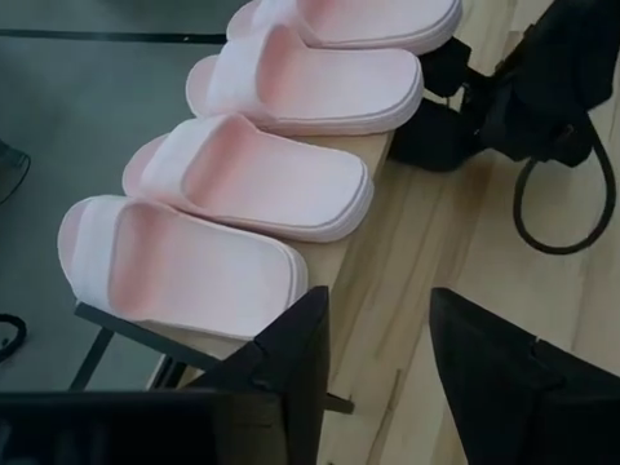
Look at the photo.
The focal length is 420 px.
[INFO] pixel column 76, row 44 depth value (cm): 272.2
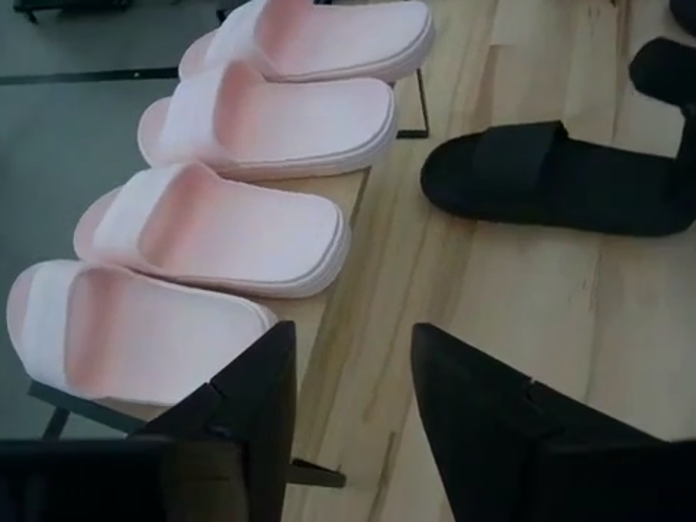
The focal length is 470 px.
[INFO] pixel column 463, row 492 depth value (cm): 8.1
